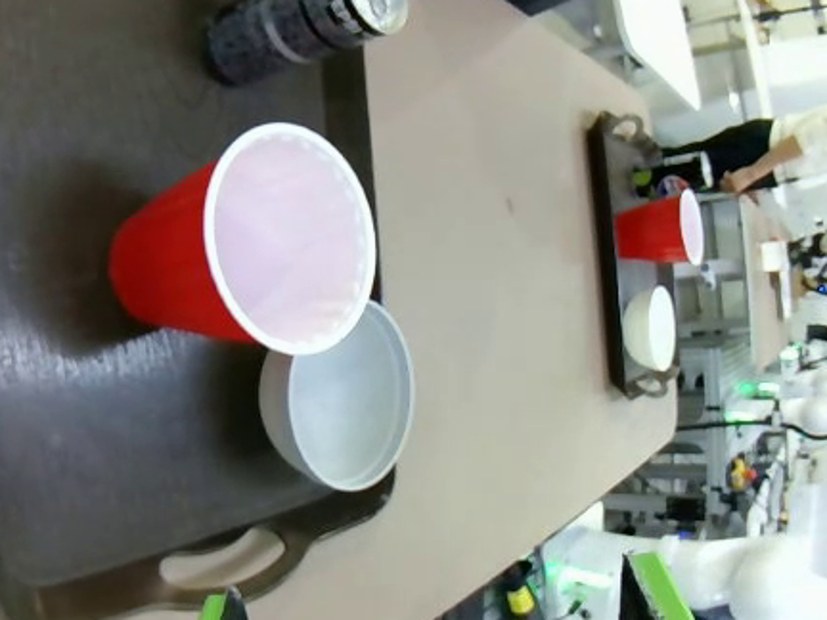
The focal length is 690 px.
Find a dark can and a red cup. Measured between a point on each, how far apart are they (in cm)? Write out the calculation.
Dark can: pixel (347, 2), depth ≈ 35.3 cm
Red cup: pixel (657, 232), depth ≈ 87.8 cm
Difference in the image plane ≈ 38.6 cm
Depth difference = 87.8 − 35.3 = 52.5 cm
Straight-line distance = √(difference in the image plane² + depth difference²) = √(38.6² + 52.5²) = 65.2 cm
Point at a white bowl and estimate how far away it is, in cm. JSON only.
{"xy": [337, 404], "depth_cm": 44.6}
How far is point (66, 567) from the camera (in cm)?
31.7
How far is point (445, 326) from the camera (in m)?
0.599
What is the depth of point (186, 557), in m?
0.388
